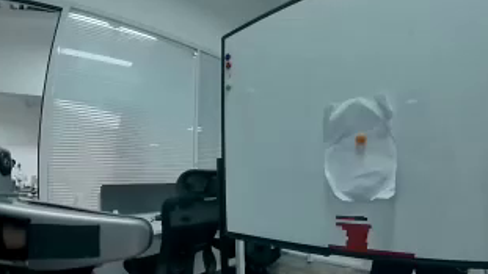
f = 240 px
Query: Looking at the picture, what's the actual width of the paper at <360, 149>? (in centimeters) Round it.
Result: Roughly 20 cm.
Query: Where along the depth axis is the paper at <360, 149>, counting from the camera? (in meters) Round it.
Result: Roughly 0.64 m.
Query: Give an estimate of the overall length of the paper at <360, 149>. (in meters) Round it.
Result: Roughly 0.30 m.
